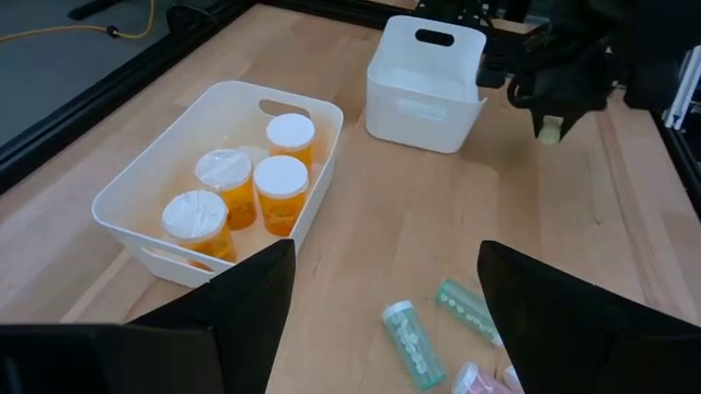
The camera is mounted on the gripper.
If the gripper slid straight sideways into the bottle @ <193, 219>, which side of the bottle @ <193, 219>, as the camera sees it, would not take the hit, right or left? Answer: left
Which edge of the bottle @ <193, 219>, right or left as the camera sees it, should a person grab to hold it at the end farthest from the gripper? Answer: left
